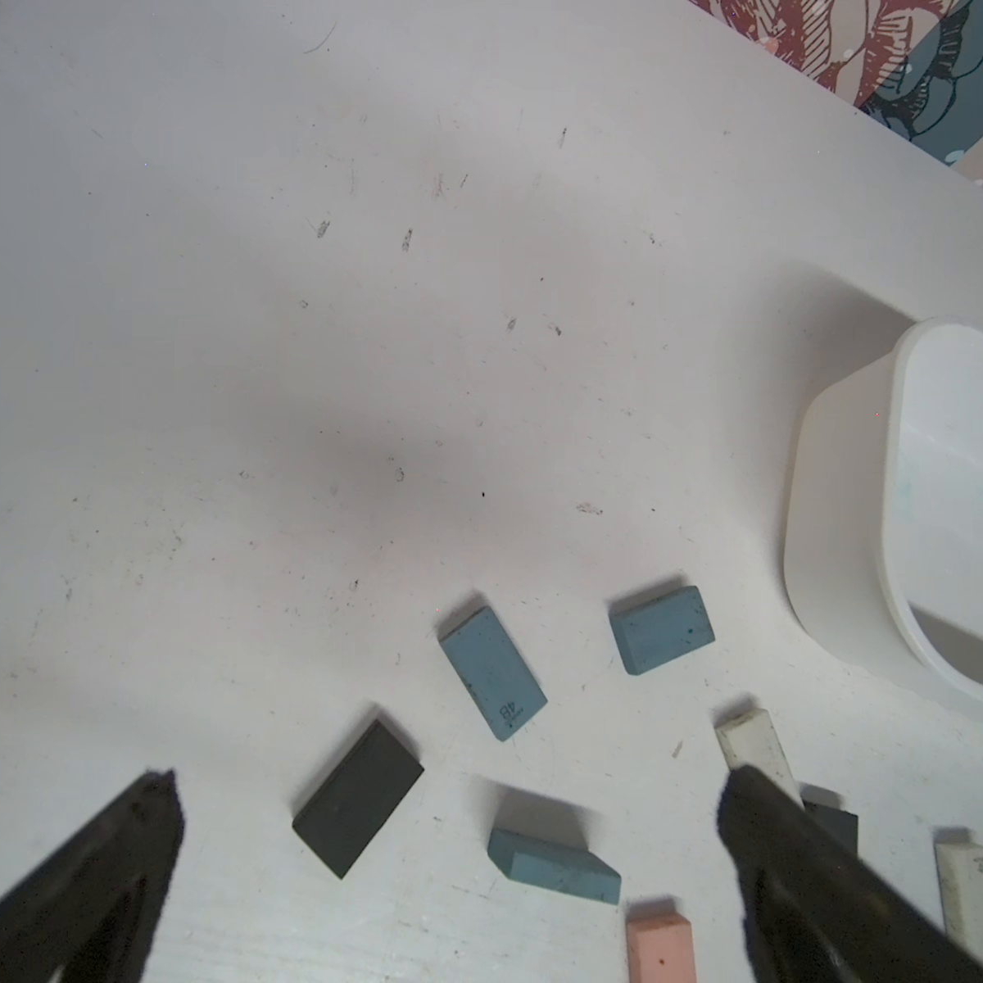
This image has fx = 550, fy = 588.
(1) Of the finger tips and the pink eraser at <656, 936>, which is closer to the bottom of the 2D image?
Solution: the pink eraser at <656, 936>
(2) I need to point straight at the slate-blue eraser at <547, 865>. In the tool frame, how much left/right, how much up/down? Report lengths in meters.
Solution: 0.038 meters to the right and 0.121 meters down
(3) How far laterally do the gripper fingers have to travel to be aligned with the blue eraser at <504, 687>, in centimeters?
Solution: 2.5 centimeters to the right
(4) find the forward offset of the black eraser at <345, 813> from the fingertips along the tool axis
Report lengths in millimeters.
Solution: 65 millimeters
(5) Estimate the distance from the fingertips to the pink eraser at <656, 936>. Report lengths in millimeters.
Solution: 191 millimeters
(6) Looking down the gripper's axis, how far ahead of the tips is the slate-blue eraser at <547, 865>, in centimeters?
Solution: 5.8 centimeters
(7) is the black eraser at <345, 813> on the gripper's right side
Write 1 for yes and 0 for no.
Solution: 0
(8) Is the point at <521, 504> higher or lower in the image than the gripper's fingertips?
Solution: higher
